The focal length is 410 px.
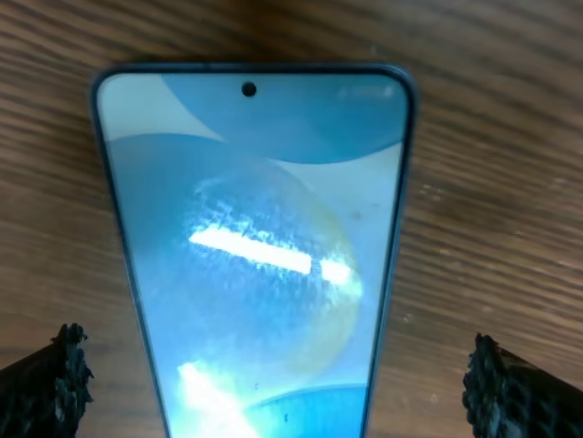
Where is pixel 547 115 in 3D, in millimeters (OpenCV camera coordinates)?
(63, -26, 100)

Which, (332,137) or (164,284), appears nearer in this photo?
(332,137)

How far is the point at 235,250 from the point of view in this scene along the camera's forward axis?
0.362ft

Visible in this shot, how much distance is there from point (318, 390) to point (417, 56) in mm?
107

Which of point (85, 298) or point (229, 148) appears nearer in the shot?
point (229, 148)

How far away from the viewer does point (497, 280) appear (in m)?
0.12

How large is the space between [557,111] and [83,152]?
12.2 centimetres

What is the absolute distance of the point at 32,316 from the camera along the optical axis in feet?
0.44

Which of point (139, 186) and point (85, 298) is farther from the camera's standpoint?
point (85, 298)

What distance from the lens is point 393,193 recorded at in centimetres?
10.5

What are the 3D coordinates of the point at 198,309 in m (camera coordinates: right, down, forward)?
(-0.028, 0.027, 0.120)

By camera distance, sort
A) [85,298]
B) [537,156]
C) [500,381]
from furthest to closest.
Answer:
[85,298] → [537,156] → [500,381]

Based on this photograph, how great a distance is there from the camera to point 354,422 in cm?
14.5

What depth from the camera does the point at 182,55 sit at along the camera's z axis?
9.5 centimetres

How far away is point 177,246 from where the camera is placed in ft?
0.36

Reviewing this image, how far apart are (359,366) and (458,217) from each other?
0.06m

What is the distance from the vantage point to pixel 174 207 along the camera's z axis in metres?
0.10

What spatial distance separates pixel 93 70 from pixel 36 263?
0.07 meters

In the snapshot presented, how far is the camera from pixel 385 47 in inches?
3.70

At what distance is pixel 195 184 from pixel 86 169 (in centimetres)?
3.4

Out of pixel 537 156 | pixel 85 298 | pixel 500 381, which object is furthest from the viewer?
pixel 85 298

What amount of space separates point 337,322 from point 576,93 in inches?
3.40

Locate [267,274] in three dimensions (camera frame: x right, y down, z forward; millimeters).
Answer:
(-7, 16, 114)
